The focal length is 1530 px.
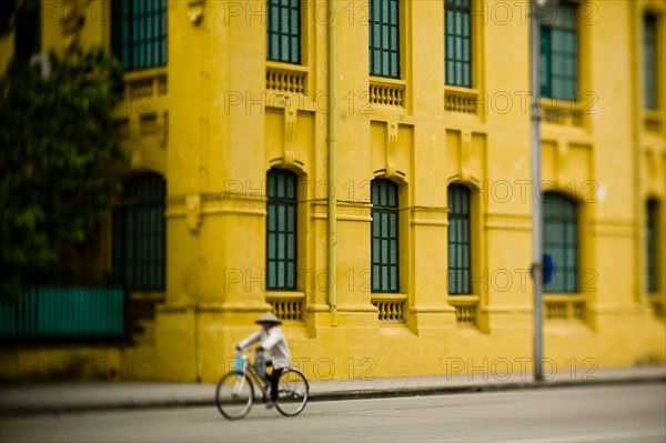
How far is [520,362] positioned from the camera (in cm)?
3362

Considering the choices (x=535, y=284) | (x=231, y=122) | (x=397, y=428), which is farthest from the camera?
(x=535, y=284)

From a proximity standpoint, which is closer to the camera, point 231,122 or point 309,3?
point 309,3

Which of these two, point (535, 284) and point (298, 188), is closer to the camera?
point (298, 188)

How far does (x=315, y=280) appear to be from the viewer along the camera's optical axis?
2200 centimetres

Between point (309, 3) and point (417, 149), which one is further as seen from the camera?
point (417, 149)

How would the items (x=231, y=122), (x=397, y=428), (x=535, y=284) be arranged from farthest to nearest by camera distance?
1. (x=535, y=284)
2. (x=231, y=122)
3. (x=397, y=428)

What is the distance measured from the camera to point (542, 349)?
33.2 m

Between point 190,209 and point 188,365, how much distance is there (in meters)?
2.98

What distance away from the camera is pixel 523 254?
34219 mm

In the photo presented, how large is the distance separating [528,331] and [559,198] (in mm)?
4768

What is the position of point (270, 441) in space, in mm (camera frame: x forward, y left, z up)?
(19922, 816, -2859)

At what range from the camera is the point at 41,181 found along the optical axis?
2684 centimetres

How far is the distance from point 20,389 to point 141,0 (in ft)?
32.5

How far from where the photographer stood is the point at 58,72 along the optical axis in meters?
28.2

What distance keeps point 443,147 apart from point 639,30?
12.0 metres

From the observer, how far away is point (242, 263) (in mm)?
27891

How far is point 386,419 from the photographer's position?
2262 centimetres

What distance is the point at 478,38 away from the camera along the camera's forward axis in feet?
102

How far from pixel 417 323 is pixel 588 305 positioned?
1623cm

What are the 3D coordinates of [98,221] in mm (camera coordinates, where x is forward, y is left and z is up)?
(30031, 4603, 0)

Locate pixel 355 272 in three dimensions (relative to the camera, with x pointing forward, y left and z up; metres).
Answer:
(20.45, -0.30, -0.68)

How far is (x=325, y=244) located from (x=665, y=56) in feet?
64.1
